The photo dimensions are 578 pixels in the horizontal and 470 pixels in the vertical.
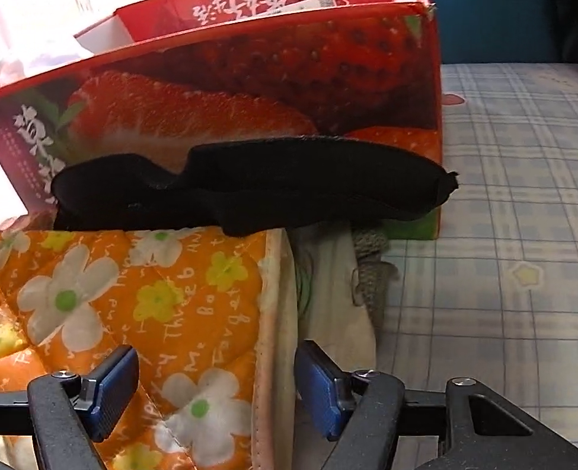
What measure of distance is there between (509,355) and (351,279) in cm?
8.3

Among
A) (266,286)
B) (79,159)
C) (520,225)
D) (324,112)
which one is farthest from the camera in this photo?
(79,159)

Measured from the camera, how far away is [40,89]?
229 mm

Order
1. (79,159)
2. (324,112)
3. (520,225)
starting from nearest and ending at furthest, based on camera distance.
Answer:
(324,112)
(520,225)
(79,159)

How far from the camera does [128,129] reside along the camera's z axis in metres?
0.236

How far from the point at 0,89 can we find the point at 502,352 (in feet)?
1.063

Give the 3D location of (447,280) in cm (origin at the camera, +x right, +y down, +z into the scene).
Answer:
(8.3, 2.3, 21.9)

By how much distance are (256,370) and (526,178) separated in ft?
0.757

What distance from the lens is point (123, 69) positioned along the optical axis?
0.209 meters

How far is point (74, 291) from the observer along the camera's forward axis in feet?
0.552

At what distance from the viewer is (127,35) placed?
423mm

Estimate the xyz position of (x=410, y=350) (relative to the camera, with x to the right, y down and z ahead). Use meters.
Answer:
(0.057, 0.051, 0.193)

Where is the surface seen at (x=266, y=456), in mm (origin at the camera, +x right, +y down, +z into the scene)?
(-5, 64, 117)

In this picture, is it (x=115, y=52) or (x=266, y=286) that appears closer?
(x=266, y=286)

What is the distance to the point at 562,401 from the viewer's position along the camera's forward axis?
0.505ft

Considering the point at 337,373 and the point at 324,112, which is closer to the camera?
the point at 337,373

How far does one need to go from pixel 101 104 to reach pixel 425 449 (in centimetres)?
23.5

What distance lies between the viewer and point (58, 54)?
29.3 cm

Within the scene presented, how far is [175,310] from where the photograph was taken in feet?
0.507

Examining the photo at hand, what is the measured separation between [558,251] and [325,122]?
0.485ft

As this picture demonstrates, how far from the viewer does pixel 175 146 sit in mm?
237

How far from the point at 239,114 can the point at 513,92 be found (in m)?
0.294

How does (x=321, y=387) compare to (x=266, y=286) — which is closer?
(x=321, y=387)
